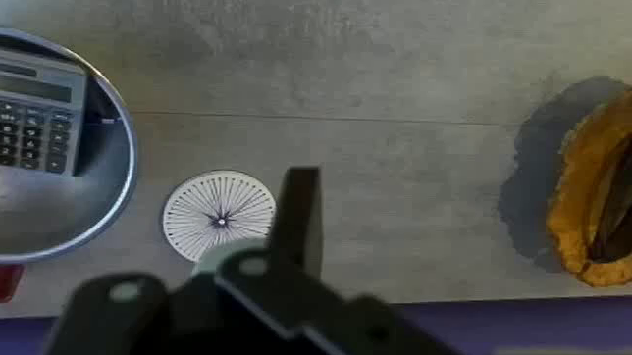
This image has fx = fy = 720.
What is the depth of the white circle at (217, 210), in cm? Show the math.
True span ≈ 10.5 cm
Edges: (163, 230), (270, 192)
Span in pixels = √((270 - 163)² + (230 - 192)²) = 114 px
Distance = focal length · true span / span in pixels = 720 · 10.5 / 114 = 66.3 cm
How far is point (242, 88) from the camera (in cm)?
62.7
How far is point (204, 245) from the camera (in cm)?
68.5
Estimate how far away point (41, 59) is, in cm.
49.8
